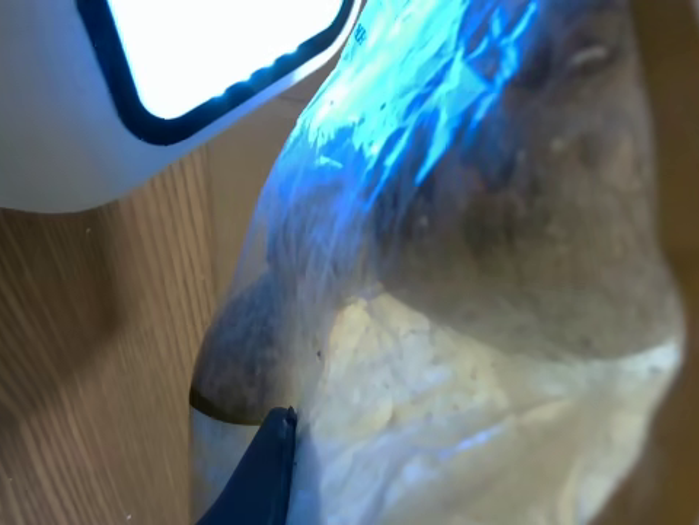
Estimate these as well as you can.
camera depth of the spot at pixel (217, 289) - 311 millimeters
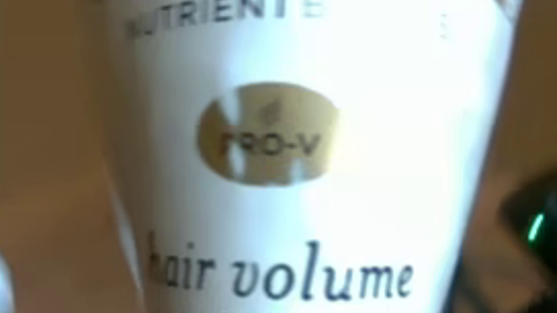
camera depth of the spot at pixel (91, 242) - 767 millimeters
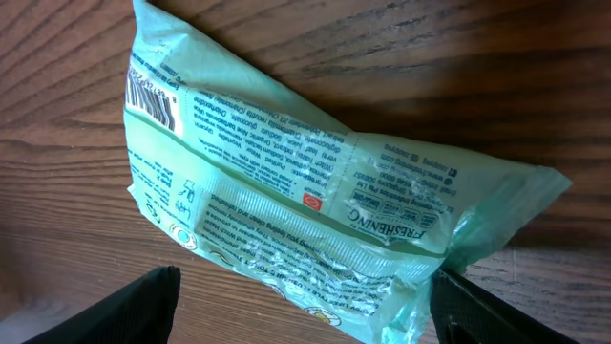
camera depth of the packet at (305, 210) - 86 millimeters
